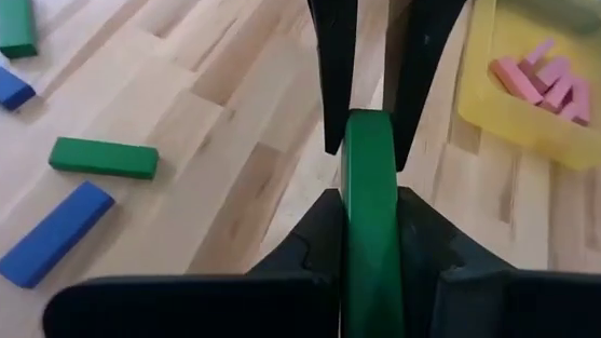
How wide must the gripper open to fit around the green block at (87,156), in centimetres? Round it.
The green block at (87,156) is approximately 3 cm in width.

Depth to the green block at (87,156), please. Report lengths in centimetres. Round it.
The distance from the camera to the green block at (87,156) is 28 cm.

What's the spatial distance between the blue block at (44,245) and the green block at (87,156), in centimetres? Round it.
The blue block at (44,245) and the green block at (87,156) are 7 cm apart.

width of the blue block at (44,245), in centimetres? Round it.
The physical width of the blue block at (44,245) comes out to 3 cm.

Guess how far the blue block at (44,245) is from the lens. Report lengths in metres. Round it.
The z-distance from the camera to the blue block at (44,245) is 0.24 m.

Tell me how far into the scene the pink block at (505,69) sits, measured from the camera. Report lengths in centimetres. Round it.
From the viewpoint of this photo, the pink block at (505,69) is 43 cm away.

